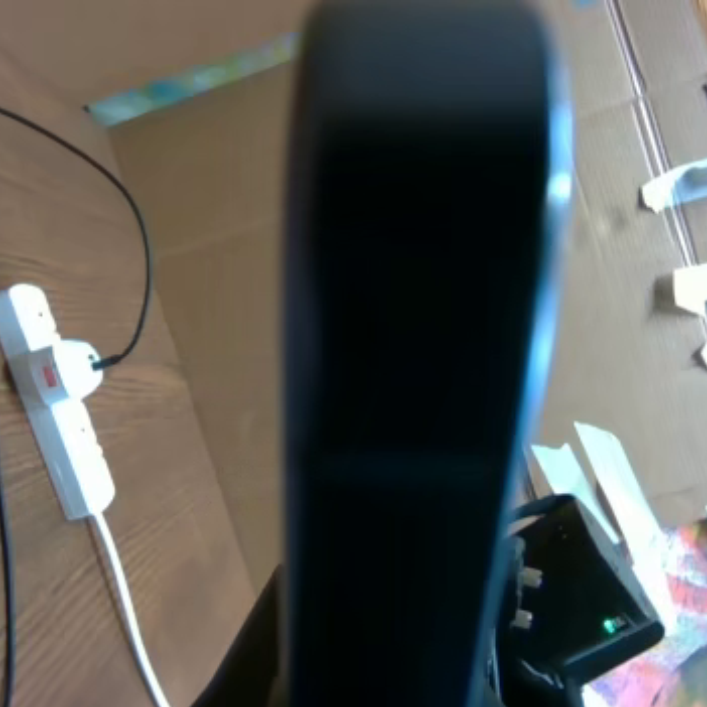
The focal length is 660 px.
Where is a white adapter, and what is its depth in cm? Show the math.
Location: (51, 361)
Endpoints: (24, 284), (107, 504)
Size in pixels = sqrt((107 - 24)^2 + (504 - 284)^2) = 235 px
Real size ≈ 20.5 cm
Depth = focal length * real size / size in pixels = 660 * 20.5 / 235 = 57.6 cm
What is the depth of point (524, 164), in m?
0.04
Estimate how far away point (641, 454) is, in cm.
91.6
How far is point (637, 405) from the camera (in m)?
0.91
